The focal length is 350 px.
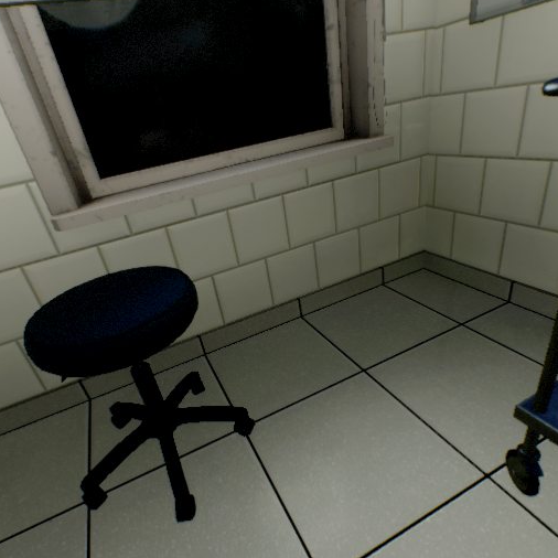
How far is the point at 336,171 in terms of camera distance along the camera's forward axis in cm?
158

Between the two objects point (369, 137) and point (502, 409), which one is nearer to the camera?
point (502, 409)

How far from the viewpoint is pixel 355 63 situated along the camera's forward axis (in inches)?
59.4

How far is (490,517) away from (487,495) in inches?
2.2

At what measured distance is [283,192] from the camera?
1502mm

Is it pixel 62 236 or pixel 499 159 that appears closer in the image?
pixel 62 236

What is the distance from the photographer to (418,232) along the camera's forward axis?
1.93 meters

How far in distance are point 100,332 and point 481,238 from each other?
1.62m

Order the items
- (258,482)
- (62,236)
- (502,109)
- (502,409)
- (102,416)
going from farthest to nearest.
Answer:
(502,109), (102,416), (62,236), (502,409), (258,482)

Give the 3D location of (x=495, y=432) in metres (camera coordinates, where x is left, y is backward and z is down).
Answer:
(-0.63, -1.04, 0.45)

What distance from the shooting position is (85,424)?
1.28m

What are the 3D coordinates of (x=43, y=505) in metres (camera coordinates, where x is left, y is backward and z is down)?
(0.71, -1.00, 0.68)

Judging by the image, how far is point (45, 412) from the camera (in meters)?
1.33

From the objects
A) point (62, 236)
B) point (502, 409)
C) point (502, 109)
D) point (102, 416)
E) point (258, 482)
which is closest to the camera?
point (258, 482)

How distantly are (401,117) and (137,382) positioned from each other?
1.54m

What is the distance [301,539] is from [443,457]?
0.45m

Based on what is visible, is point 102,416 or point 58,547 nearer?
point 58,547

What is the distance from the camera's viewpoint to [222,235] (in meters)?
1.44

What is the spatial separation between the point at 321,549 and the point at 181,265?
104 cm

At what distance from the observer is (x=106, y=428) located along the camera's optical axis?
1245 mm

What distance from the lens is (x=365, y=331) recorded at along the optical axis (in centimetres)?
157

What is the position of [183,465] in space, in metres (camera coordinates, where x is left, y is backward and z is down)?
(0.30, -1.06, 0.59)

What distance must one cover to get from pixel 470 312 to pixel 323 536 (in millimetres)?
1145
